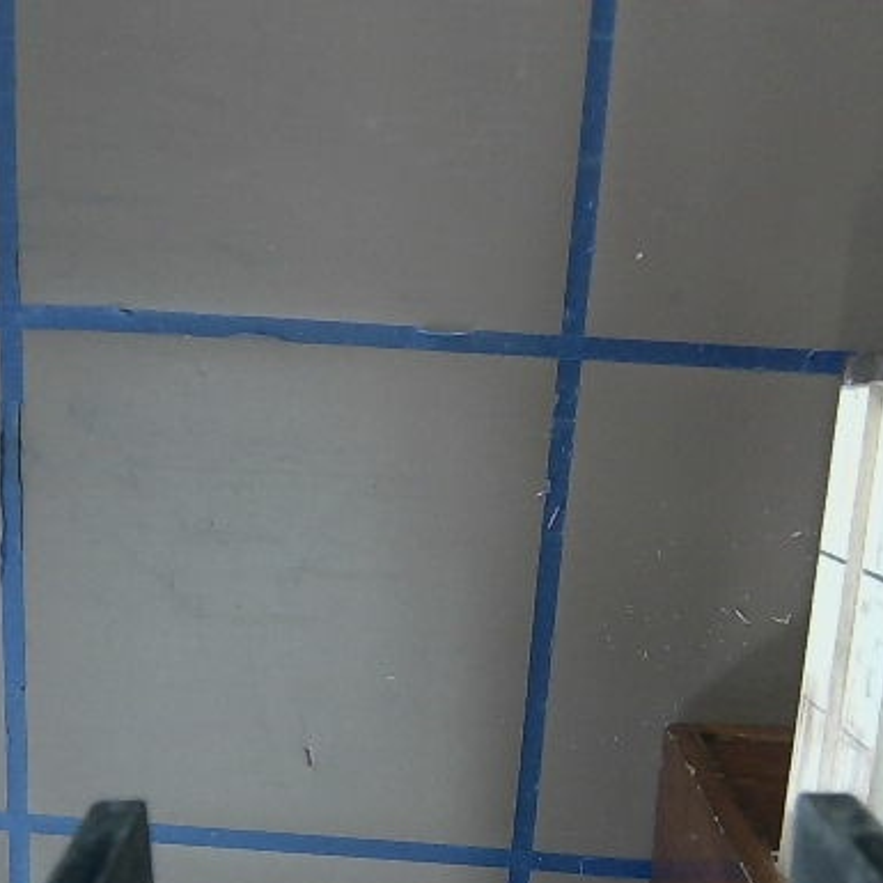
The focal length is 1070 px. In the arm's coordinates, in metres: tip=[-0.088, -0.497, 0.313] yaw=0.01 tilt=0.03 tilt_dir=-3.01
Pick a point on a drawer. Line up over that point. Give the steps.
Drawer: pixel (881, 595)
Where the gripper would land: (456, 487)
Offset right in the image: about 0.119 m
Offset up in the image: about -0.008 m
Image right, in the arm's axes = (cos(yaw), sin(yaw)) = (cos(0.01), sin(0.01)) = (1.000, 0.010)
Image up, in the arm's axes = (-sin(yaw), cos(yaw)) = (-0.010, 1.000)
Move = offset right * image right + offset up * image up = 0.119 * (1.000, 0.010) + (-0.008) * (-0.010, 1.000) = (0.119, -0.007) m
New position = tip + move = (-0.088, -0.497) + (0.119, -0.007) = (0.031, -0.504) m
Distance to move = sqrt(0.119^2 + (-0.007)^2) = 0.119 m
Lined up to begin with (within 0.02 m)? 0.119 >= 0.02, so no
